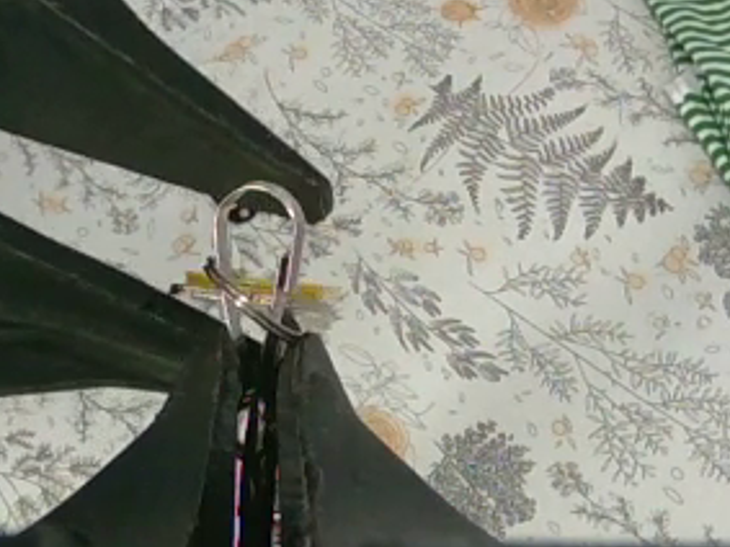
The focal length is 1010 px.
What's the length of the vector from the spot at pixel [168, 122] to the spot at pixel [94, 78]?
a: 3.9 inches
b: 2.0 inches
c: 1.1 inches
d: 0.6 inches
d
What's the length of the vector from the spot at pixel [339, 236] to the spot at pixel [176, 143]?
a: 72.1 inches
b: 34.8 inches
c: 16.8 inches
c
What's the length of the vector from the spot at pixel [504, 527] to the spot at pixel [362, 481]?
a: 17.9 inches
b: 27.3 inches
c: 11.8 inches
a
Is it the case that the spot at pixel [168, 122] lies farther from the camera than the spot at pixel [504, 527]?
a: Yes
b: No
b
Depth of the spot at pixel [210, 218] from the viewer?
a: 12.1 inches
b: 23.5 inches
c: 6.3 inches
b
